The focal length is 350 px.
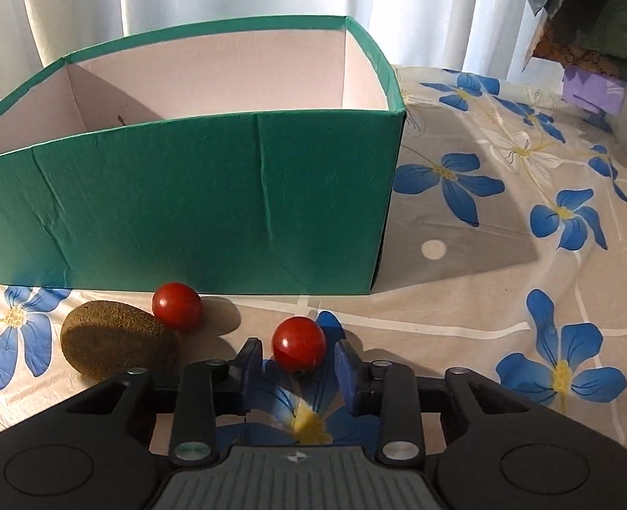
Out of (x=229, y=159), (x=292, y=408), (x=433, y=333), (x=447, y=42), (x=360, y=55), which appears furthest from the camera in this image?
(x=447, y=42)

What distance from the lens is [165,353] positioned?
149 mm

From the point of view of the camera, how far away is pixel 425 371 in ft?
0.541

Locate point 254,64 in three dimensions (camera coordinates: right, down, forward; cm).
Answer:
(-5.1, -17.0, 28.0)

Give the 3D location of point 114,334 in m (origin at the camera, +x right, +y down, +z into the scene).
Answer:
(-0.091, 0.036, 0.141)

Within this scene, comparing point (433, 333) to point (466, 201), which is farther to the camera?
point (466, 201)

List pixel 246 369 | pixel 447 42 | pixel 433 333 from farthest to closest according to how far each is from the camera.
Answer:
pixel 447 42, pixel 433 333, pixel 246 369

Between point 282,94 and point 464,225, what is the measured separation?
198 millimetres

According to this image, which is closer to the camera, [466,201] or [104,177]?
[104,177]

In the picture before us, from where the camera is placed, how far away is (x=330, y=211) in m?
0.149

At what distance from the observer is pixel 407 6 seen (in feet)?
1.265

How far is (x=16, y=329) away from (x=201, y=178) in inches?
6.93

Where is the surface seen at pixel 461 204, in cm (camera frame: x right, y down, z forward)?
(11.3, -3.9, 25.2)

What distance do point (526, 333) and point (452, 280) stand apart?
57mm

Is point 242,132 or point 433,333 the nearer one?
point 242,132

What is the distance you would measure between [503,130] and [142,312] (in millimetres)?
390

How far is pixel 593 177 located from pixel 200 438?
0.397m

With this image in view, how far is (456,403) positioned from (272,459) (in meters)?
0.045

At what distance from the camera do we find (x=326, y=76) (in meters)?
0.290

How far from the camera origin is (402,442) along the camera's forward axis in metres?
0.058

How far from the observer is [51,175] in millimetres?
123

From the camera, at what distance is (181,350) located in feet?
0.556

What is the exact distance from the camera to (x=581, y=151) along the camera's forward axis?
329 millimetres
